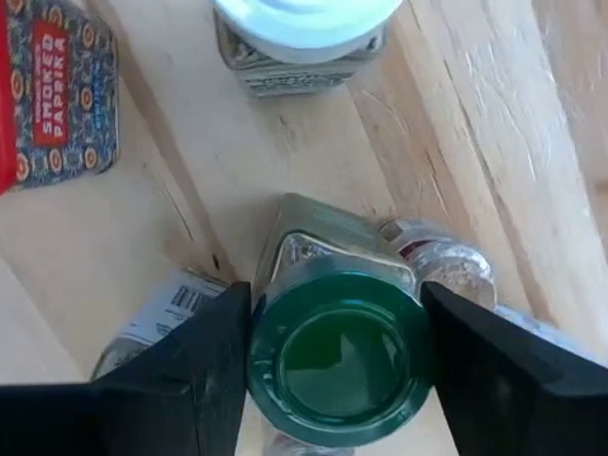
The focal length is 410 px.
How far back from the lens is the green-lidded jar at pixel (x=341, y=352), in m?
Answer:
Somewhere near 0.090 metres.
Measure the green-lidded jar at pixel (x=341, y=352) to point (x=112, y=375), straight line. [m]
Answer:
Close to 0.048 metres.
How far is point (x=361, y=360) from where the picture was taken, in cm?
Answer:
The camera is 9.1 centimetres from point (x=361, y=360).
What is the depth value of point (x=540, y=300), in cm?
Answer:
Roughly 21.4 centimetres.
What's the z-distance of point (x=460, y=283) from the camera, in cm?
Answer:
15.0 centimetres or so.
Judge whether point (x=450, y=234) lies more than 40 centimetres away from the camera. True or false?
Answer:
false
